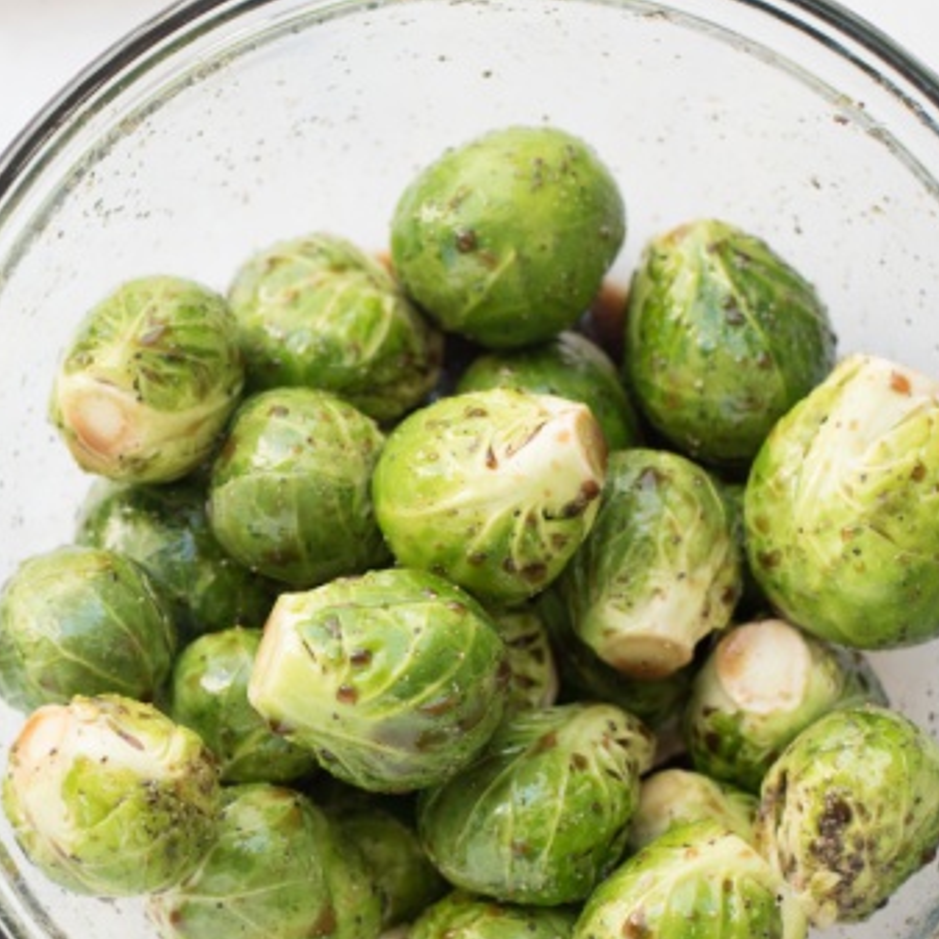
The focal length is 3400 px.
### What's the depth of the pile of brussels sprouts in this frame?
Roughly 52.8 centimeters

### How much distance lies between the pile of brussels sprouts located at (490, 620) and the brussels sprout located at (870, 509), point to point?
Roughly 6.0 centimeters

### What's the z-distance of the brussels sprout located at (870, 509) from the camera?
Roughly 51.6 centimeters

### Where along the depth axis is the glass mixing bowl, counting from the camera?
Roughly 58.1 centimeters

### At what distance from the camera does the spot at (801, 562) appear?
Roughly 52.6 centimeters

